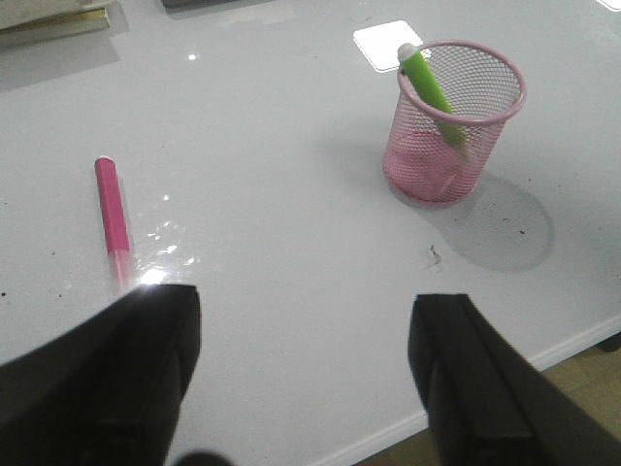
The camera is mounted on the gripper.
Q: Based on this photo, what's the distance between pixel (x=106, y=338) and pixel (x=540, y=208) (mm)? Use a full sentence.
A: Measured point to point, pixel (x=106, y=338) and pixel (x=540, y=208) are 383 mm apart.
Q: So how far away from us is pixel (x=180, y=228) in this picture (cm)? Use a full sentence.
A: The range from the camera to pixel (x=180, y=228) is 37.5 cm.
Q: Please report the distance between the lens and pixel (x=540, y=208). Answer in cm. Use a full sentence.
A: From the lens, pixel (x=540, y=208) is about 39.4 cm away.
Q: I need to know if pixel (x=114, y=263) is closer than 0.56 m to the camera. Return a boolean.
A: true
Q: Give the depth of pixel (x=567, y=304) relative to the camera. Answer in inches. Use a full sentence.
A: The camera sees pixel (x=567, y=304) at a depth of 13.6 in.
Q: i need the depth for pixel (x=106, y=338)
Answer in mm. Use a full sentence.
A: Along the camera's viewing axis, pixel (x=106, y=338) is 86 mm out.
